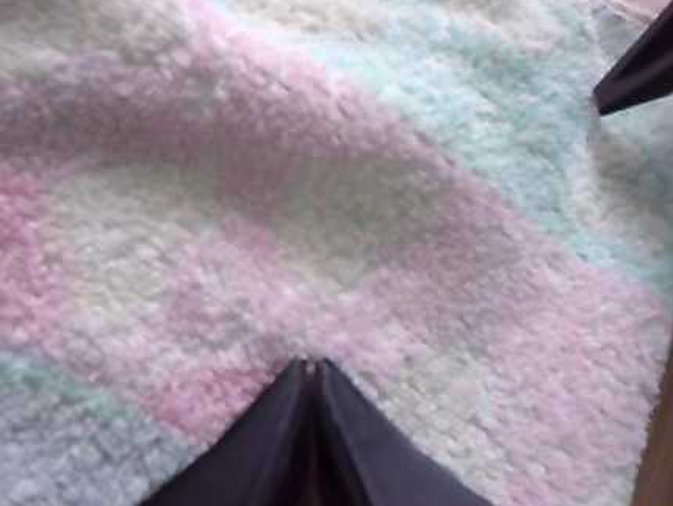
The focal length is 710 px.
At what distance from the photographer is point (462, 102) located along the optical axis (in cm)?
16.0

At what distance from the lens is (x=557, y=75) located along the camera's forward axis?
6.93 inches

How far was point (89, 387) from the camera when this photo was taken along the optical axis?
0.11m

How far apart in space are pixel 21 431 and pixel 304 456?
1.77 inches

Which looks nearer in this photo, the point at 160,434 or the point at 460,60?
the point at 160,434

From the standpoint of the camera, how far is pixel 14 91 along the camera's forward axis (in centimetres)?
11.8

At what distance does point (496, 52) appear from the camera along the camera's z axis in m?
0.17

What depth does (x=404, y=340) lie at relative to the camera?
5.62 inches

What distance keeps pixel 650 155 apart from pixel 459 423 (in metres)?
0.09

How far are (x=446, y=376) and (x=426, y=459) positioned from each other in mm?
51

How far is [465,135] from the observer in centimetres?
15.7

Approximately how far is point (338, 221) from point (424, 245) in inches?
0.76

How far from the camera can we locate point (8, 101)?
11.8 cm

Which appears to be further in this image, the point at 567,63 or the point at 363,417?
the point at 567,63

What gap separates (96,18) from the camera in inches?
4.93

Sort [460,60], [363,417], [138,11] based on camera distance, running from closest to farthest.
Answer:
[363,417]
[138,11]
[460,60]

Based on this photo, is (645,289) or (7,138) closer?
(7,138)

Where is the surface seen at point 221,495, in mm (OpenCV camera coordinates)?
(-14, 29, 85)

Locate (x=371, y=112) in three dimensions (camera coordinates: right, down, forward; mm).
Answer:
(7, -29, 144)

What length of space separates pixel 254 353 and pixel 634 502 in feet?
0.32

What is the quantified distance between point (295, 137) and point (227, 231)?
0.89 inches

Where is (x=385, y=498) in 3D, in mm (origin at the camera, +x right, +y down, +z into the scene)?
(6, 29, 84)

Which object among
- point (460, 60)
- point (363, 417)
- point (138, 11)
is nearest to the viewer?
point (363, 417)
